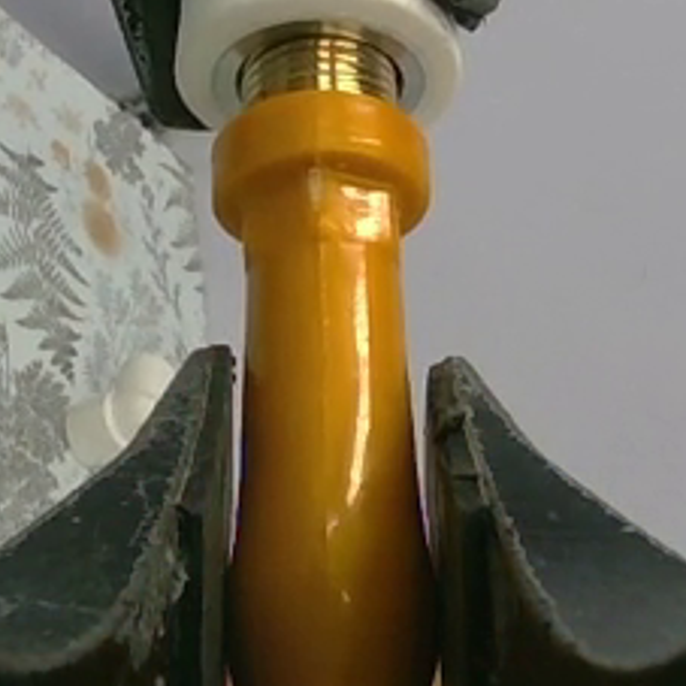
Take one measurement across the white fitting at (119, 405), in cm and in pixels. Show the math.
Physical size ~ 7.2 cm
Edge pixels: (72, 453), (164, 361)
Size in the image = sqrt((164 - 72)**2 + (453 - 361)**2) = 130 px
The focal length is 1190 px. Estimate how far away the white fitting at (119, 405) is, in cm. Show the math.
Distance from the camera = focal length * physical size / size in the image = 1190 * 7.2 / 130 = 65.9 cm
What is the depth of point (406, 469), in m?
0.125
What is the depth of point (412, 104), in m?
0.156
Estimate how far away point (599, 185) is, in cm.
77.2
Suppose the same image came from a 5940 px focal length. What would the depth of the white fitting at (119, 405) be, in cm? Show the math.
Distance from the camera = focal length * physical size / size in the image = 5940 * 7.2 / 130 = 329.0 cm
